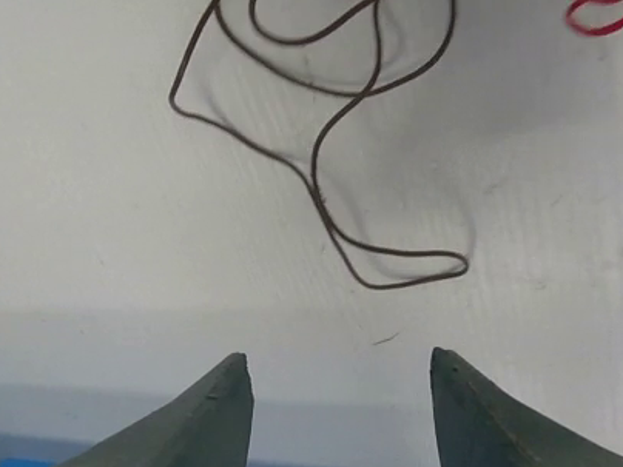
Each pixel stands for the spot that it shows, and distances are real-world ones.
Checking: how far is pixel column 572, row 97 from pixel column 315, row 108?
Answer: Approximately 8.1 cm
Checking: how far is pixel column 267, row 198 from pixel column 62, row 287?
Answer: Approximately 13.0 cm
Checking: how far is pixel column 585, row 120 from pixel column 318, row 347?
Answer: Approximately 13.8 cm
